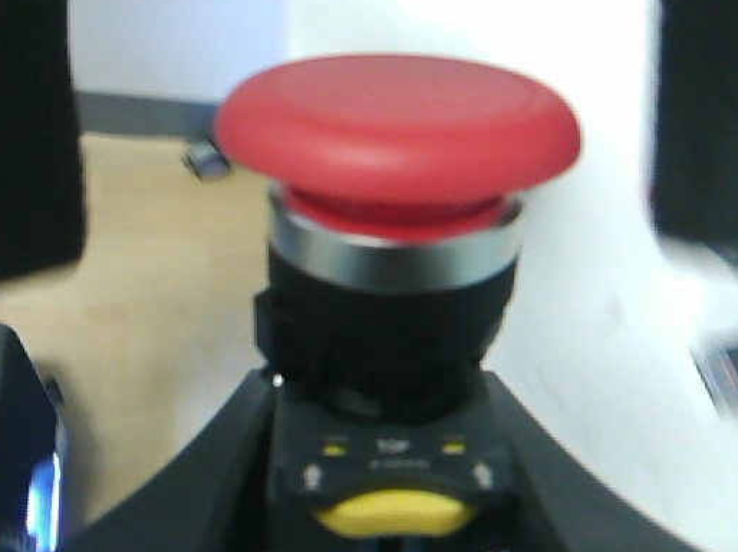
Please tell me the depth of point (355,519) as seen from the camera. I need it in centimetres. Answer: Roughly 8.0 centimetres from the viewpoint.
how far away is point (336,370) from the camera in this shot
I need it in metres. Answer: Maybe 0.087 metres.
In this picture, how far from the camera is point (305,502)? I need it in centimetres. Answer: Point (305,502) sits about 8.2 centimetres away.
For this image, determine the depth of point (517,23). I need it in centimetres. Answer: I'd say 46.4 centimetres.
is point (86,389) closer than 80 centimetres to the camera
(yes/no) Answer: No
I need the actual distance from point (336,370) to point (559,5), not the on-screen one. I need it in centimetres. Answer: 46.0 centimetres
